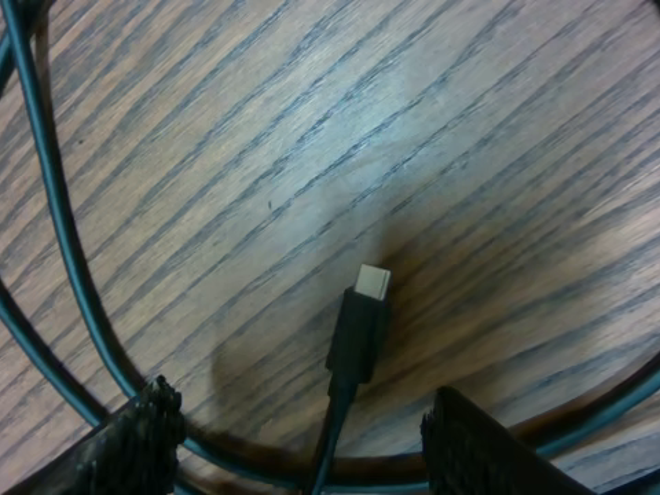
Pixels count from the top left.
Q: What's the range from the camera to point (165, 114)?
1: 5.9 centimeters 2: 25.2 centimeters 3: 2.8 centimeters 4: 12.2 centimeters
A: 4
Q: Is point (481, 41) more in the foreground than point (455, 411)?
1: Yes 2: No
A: 2
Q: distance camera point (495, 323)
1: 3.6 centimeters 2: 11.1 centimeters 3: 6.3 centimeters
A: 2
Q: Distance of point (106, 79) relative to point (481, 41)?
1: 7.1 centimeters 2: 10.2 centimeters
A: 2
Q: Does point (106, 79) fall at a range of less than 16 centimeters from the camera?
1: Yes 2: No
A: 1
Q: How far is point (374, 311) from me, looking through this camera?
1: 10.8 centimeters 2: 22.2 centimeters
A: 1
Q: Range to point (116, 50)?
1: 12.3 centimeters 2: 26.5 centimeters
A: 1
